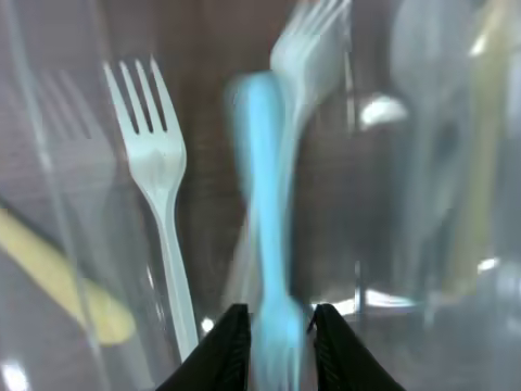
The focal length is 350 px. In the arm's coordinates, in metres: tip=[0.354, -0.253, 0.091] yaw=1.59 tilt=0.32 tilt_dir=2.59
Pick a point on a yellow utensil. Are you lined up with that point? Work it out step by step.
Yellow utensil: at (41, 266)
Where the gripper would land: (253, 225)
Error right in the image ≈ -0.108 m
Error up in the image ≈ -0.020 m
Image right, in the arm's axes = (cos(yaw), sin(yaw)) = (cos(1.59), sin(1.59)) = (-0.019, 1.000)
Image up, in the arm's axes = (-sin(yaw), cos(yaw)) = (-1.000, -0.019)
Move = error right × image right + error up × image up = -0.108 × (-0.019, 1.000) + (-0.020) × (-1.000, -0.019) = (0.022, -0.108) m
New position = tip + move = (0.354, -0.253) + (0.022, -0.108) = (0.376, -0.361) m
Length of the move = √(0.022² + (-0.108)²) = 0.110 m
Lined up (within 0.02 m)? 0.110 ≥ 0.02, so no
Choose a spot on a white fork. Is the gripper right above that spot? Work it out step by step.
White fork: at (153, 174)
Where the gripper would land: (253, 225)
Error right in the image ≈ -0.050 m
Error up in the image ≈ 0.027 m
Image right, in the arm's axes = (cos(yaw), sin(yaw)) = (cos(1.59), sin(1.59)) = (-0.019, 1.000)
Image up, in the arm's axes = (-sin(yaw), cos(yaw)) = (-1.000, -0.019)
Move = error right × image right + error up × image up = -0.050 × (-0.019, 1.000) + 0.027 × (-1.000, -0.019) = (-0.026, -0.051) m
New position = tip + move = (0.354, -0.253) + (-0.026, -0.051) = (0.328, -0.304) m
Length of the move = √((-0.026)² + (-0.051)²) = 0.057 m
Lined up (within 0.02 m)? 0.057 ≥ 0.02, so no
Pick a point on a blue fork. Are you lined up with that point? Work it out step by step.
Blue fork: at (262, 185)
Where the gripper would land: (253, 225)
Error right in the image ≈ 0.004 m
Error up in the image ≈ 0.022 m
Image right, in the arm's axes = (cos(yaw), sin(yaw)) = (cos(1.59), sin(1.59)) = (-0.019, 1.000)
Image up, in the arm's axes = (-sin(yaw), cos(yaw)) = (-1.000, -0.019)
Move = error right × image right + error up × image up = 0.004 × (-0.019, 1.000) + 0.022 × (-1.000, -0.019) = (-0.022, 0.004) m
New position = tip + move = (0.354, -0.253) + (-0.022, 0.004) = (0.332, -0.249) m
Length of the move = √((-0.022)² + 0.004²) = 0.022 m
Lined up (within 0.02 m)? 0.022 ≥ 0.02, so no
